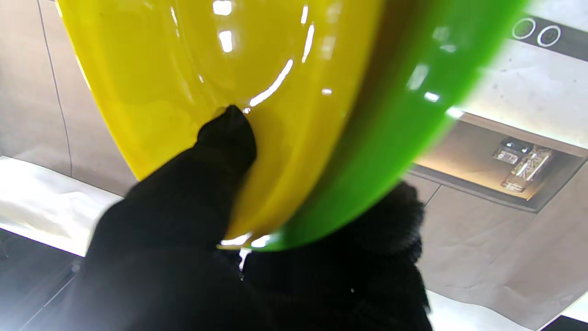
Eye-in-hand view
The spot at pixel <15, 33> sits 53.6 cm from the camera.
In terms of distance to the camera, between the spot at pixel <510, 79> and the spot at pixel <121, 181> the larger belongs to the spot at pixel <121, 181>.
A straight line from the spot at pixel <522, 302> to the spot at pixel <27, 67> would be 132.0 cm long.
Taking depth into account, the spot at pixel <515, 235> and the spot at pixel <510, 79> are 33.7 cm apart.
The spot at pixel <522, 302> has a depth from the camera of 60.8 cm.
The spot at pixel <121, 181> and the spot at pixel <480, 251> are 91.8 cm apart.
